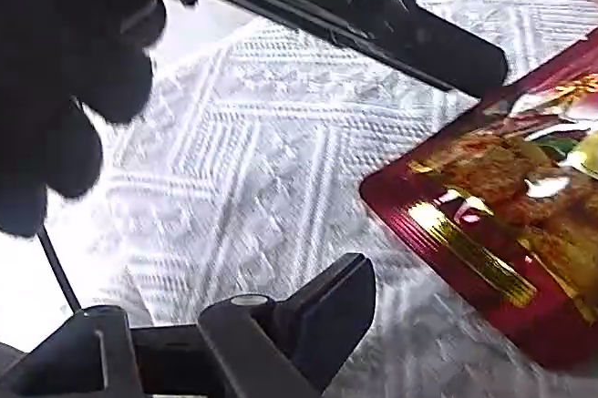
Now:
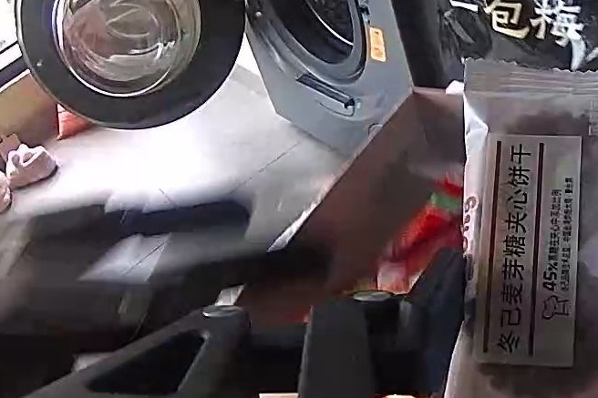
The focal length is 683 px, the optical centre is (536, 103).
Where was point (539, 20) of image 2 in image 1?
out of view
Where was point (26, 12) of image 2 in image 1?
out of view
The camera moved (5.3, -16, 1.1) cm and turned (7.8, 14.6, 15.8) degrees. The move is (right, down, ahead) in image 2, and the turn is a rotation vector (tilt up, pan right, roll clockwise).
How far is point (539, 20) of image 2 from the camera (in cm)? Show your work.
In image 1: out of view, so can't triangulate
Depth ~ 47.2 cm
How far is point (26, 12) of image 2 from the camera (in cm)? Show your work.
In image 1: out of view, so can't triangulate
Depth ~ 104.2 cm
